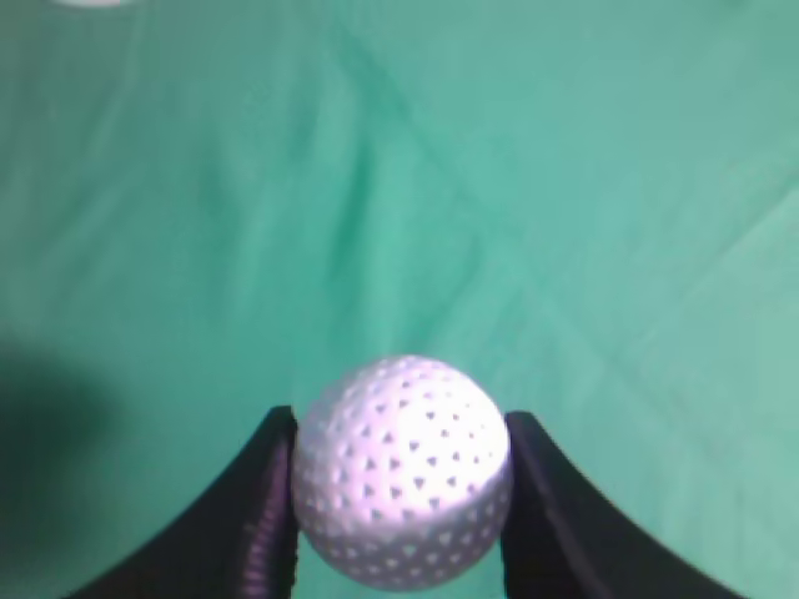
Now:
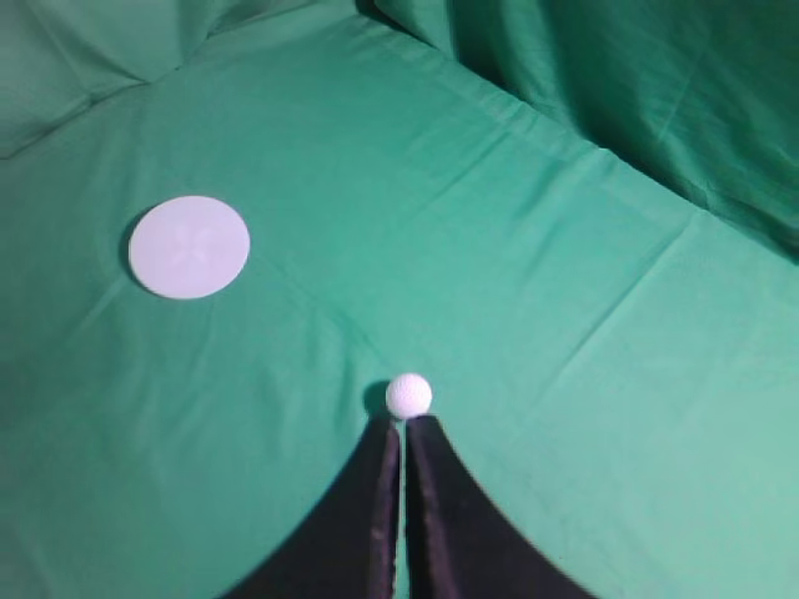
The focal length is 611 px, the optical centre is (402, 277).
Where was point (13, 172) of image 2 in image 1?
out of view
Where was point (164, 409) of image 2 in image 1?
[36, 205]
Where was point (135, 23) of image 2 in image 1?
out of view
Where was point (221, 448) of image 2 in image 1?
[130, 283]
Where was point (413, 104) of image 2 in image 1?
out of view
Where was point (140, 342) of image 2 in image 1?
[4, 82]
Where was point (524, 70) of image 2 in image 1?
out of view
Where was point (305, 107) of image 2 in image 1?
out of view
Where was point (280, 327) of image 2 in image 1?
[247, 77]
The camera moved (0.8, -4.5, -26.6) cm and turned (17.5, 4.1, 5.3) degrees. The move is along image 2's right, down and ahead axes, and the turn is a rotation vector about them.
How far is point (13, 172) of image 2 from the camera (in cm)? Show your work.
In image 1: out of view, so can't triangulate
Depth ≈ 71.9 cm
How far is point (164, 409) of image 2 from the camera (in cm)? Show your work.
In image 1: (36, 205)
Lens distortion: small
Without the rotation = (36, 205) rotated by (-17.5, -4.1, -5.3) degrees = (-31, 433)
Shift in x = -31 - 164 = -195 px
Pixels from centre = -31 - 402 = -433 px
Depth = (focal length × move right - pixels from centre × move ahead) / shift = (611 × 0.8 - (-433) × (-26.6)) / (-195) = (488.8 - 11517.8) / (-195) = -11029 / (-195) = 56.6 cm
